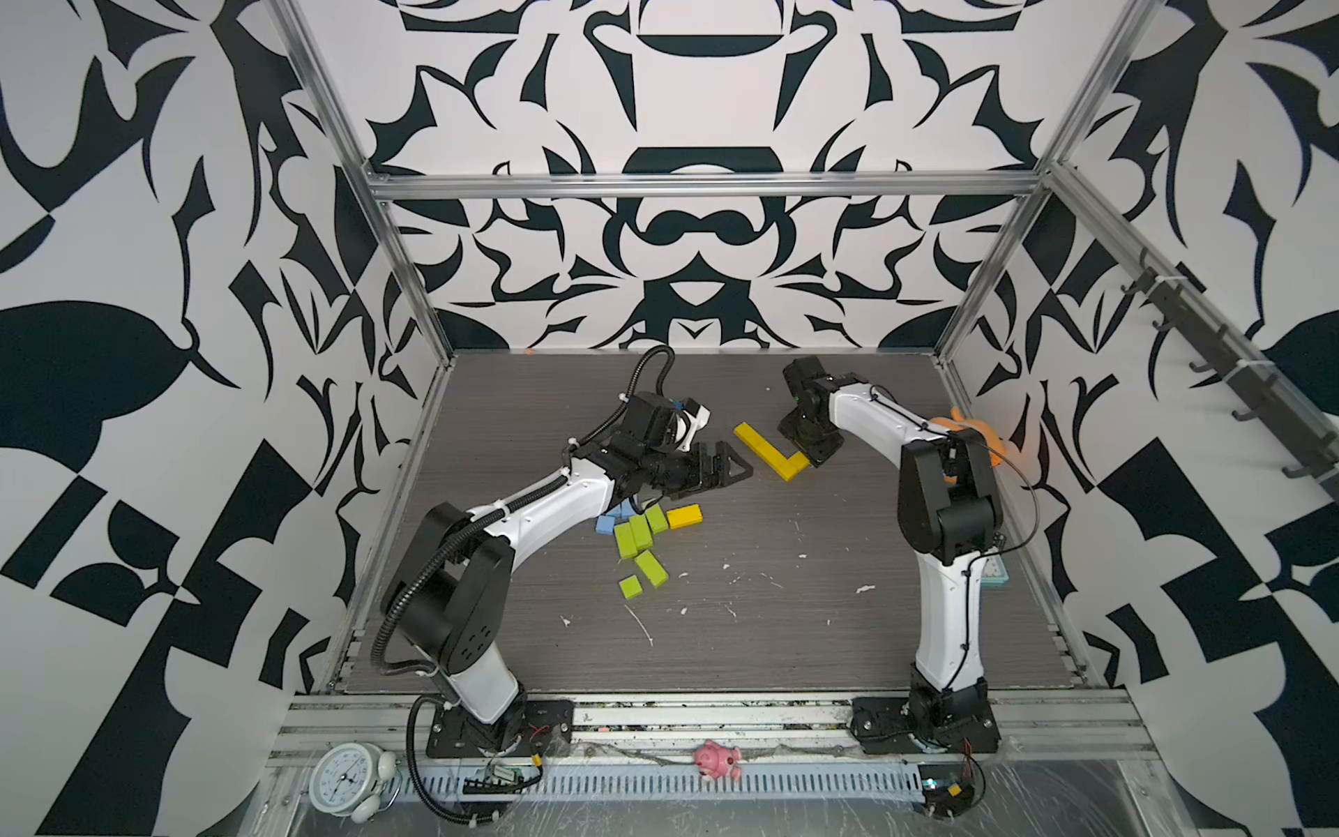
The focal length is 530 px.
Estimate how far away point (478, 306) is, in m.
1.174
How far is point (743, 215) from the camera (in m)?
1.010
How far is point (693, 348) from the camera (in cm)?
125.0
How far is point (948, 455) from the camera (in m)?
0.614
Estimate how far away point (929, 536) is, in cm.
57.4
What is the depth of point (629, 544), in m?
0.923
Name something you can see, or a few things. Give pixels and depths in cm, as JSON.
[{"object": "yellow block", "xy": [678, 518], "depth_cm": 95.7}, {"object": "green block", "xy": [646, 562], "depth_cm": 90.2}, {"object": "green block upright pair", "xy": [632, 537], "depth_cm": 93.1}, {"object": "small green cube", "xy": [630, 585], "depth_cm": 88.0}]
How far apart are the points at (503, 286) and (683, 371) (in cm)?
43.4
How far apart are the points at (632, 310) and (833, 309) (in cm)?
45.2
